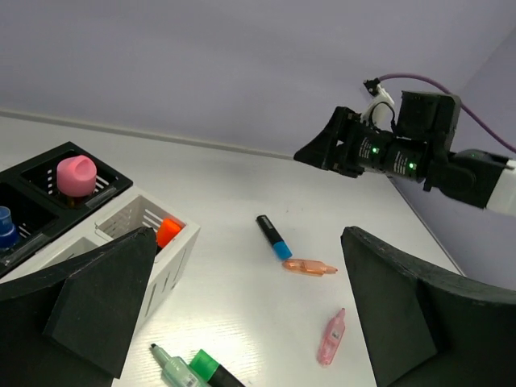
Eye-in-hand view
### Give me the fingertip distance to the pink marker near (335, 328).
0.440m

### so is the white container near (135, 209) left of the tool tip or what
Yep

### How much more must the gripper move forward for its fingers to be level with the black container near (42, 215)?
0.123m

### How far to the left or right of where the gripper is pointing is the black container near (42, 215)?
Left: 0.236m

